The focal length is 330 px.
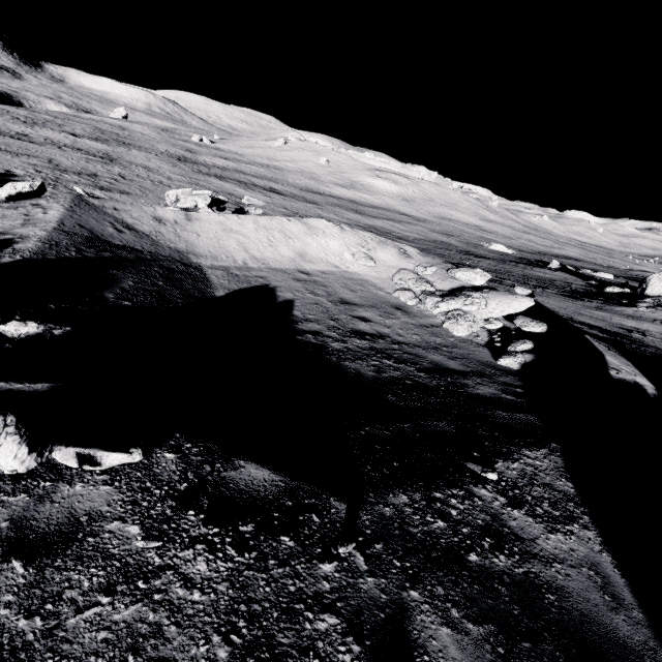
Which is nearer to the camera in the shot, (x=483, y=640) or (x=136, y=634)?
(x=136, y=634)

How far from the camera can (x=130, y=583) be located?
2.24m

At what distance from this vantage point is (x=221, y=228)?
526 inches

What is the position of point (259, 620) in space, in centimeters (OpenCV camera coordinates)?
(-47, 189, 217)

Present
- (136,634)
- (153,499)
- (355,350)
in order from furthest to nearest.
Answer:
1. (355,350)
2. (153,499)
3. (136,634)

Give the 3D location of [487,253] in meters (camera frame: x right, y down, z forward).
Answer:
(25.95, -12.76, 54.81)

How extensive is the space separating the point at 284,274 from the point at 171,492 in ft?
31.3

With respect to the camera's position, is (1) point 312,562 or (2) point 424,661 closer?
(2) point 424,661

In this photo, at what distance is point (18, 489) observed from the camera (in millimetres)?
2664

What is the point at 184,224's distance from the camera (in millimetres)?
12633

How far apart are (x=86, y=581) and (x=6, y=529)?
2.56 feet

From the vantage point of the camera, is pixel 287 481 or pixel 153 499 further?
pixel 287 481

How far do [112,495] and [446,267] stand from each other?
45.3 ft

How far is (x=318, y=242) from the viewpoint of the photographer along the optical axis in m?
14.7

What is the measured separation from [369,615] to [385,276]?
12.2 metres

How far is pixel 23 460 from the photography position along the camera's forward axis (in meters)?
2.52

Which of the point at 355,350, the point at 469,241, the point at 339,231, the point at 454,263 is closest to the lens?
the point at 355,350

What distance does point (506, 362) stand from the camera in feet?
25.5

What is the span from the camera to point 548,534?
10.8ft

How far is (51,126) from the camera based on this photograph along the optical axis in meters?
67.4

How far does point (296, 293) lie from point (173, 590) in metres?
8.48

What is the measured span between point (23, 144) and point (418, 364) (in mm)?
64422

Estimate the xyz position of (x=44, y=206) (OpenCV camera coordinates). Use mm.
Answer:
(-8938, -3895, 10344)
